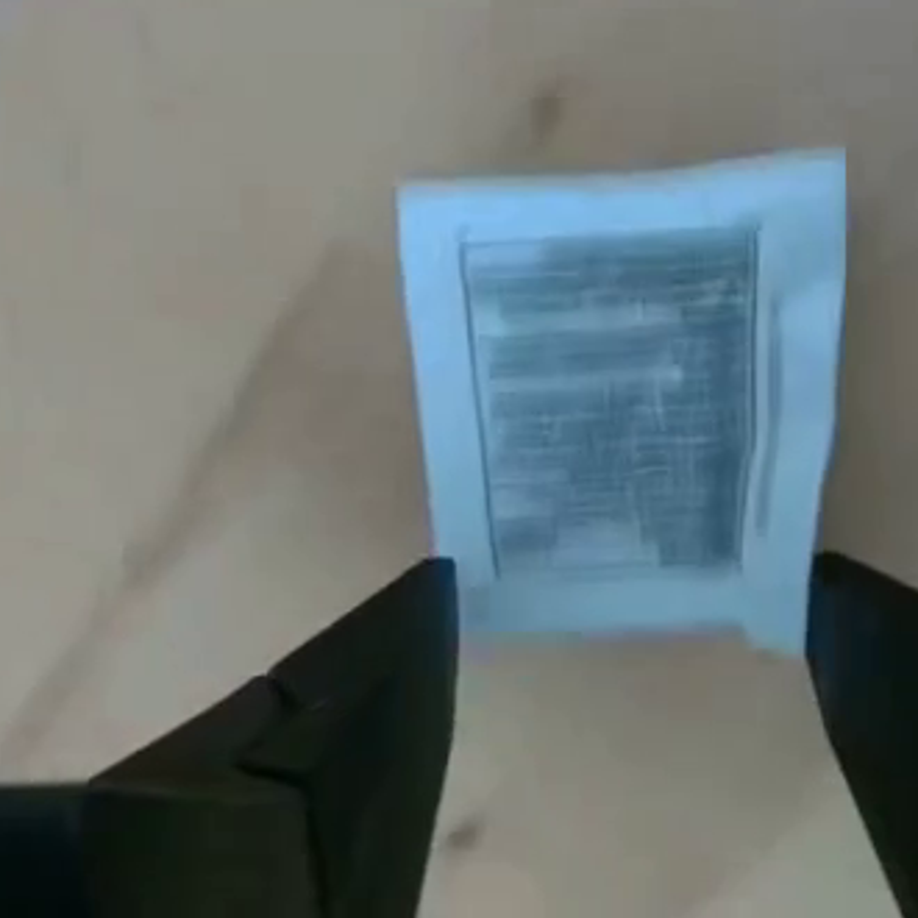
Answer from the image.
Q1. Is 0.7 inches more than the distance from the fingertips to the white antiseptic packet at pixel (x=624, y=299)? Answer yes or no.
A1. no

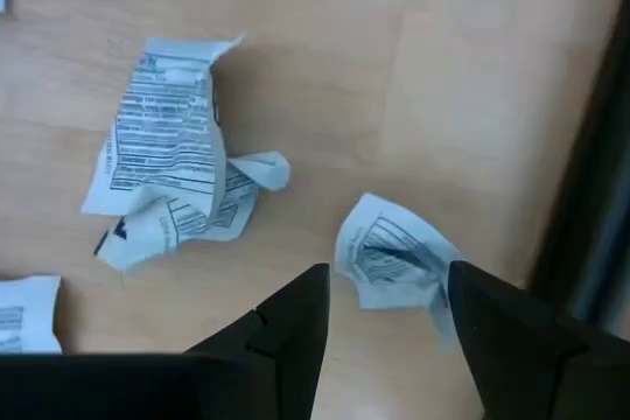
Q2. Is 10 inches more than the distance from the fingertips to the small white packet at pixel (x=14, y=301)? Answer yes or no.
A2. yes

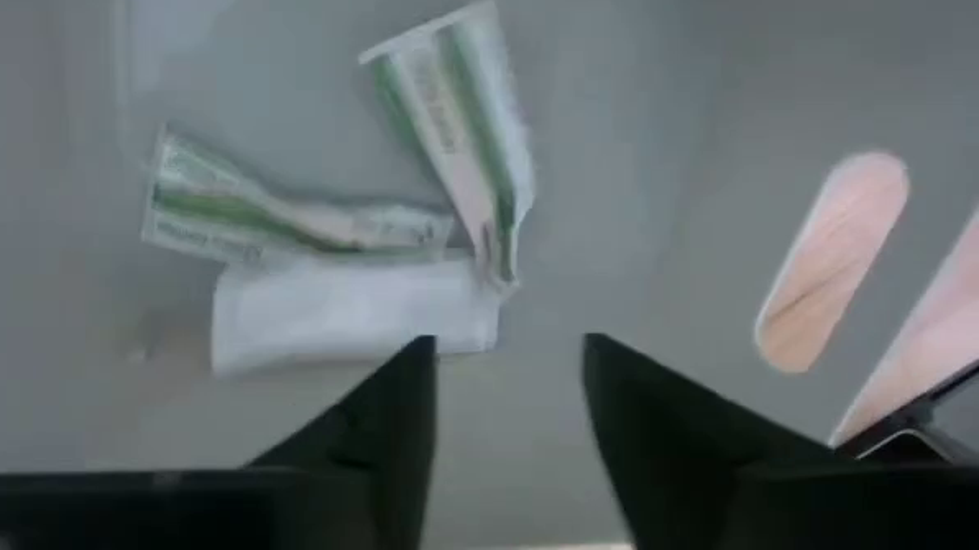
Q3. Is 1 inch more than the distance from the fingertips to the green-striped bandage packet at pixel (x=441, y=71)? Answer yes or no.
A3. no

